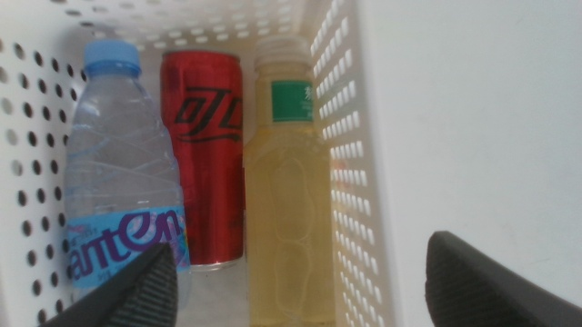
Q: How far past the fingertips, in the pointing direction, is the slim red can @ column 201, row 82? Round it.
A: About 6 inches, forward only.
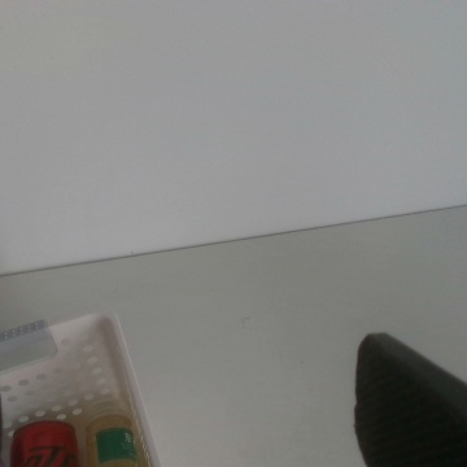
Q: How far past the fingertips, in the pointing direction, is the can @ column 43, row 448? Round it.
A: About 11 inches, forward only.
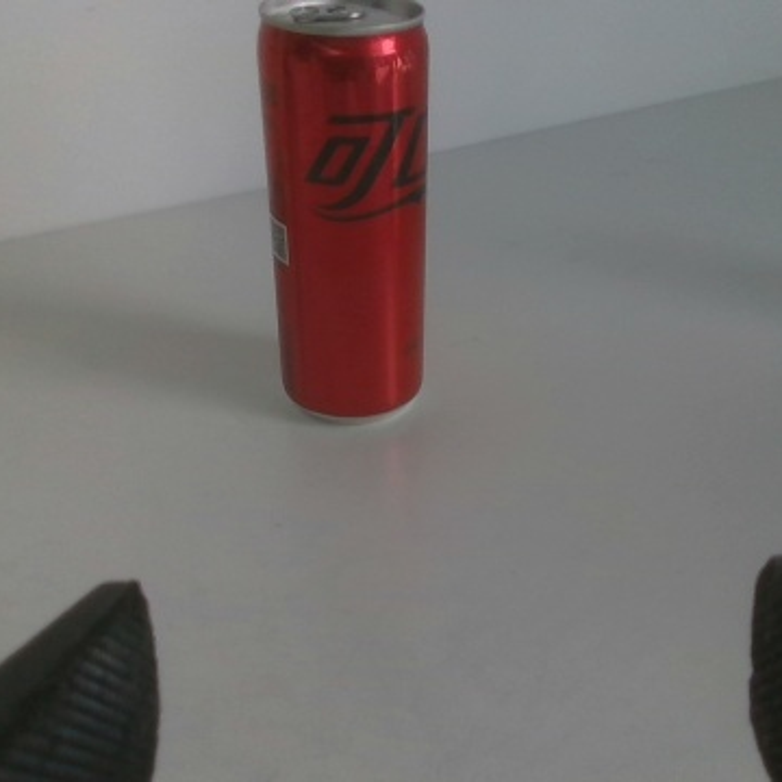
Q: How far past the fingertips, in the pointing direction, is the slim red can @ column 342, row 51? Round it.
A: About 8 inches, forward only.
